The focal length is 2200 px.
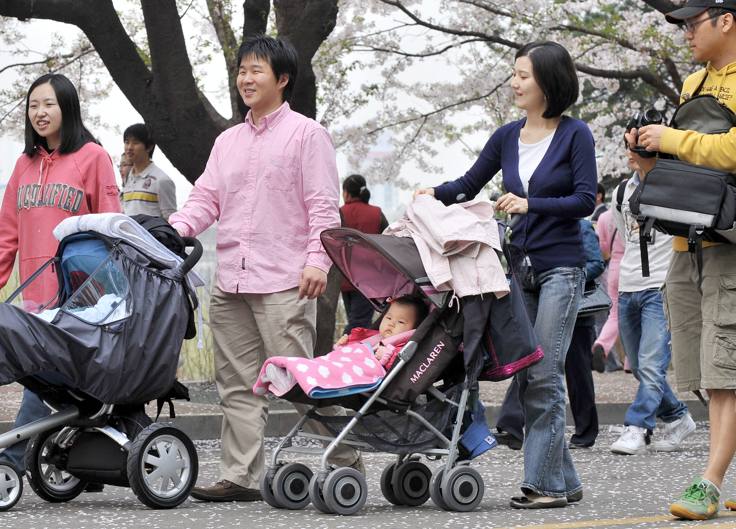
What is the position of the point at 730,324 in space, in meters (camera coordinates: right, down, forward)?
(1.45, 0.24, 8.83)

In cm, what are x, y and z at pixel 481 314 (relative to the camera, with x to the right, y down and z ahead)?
(47, 21, 914)

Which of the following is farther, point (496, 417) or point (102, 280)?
point (496, 417)

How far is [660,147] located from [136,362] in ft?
7.72

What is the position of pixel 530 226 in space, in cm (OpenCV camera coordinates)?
(72, -17, 980)

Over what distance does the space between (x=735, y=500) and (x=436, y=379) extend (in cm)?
136

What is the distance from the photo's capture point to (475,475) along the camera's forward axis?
375 inches

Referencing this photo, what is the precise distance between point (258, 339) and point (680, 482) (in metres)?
2.52

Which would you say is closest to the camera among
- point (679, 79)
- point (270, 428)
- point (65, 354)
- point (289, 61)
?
point (65, 354)

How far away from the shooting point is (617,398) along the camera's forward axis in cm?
2027

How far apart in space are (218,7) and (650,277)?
7.11 metres

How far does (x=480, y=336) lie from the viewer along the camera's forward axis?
9060 mm

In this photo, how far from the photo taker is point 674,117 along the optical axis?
361 inches

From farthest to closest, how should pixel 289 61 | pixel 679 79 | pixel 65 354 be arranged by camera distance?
pixel 679 79
pixel 289 61
pixel 65 354

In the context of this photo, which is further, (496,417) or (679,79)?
(679,79)

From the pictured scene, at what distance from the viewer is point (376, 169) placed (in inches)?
1546

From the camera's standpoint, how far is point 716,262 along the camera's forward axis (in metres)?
8.99

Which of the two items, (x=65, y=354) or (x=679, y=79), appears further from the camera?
(x=679, y=79)

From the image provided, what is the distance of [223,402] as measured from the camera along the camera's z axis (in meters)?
10.5

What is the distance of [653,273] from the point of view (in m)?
15.5

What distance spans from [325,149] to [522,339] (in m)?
1.80

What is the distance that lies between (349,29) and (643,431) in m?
20.2

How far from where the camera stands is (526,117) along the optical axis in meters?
10.2
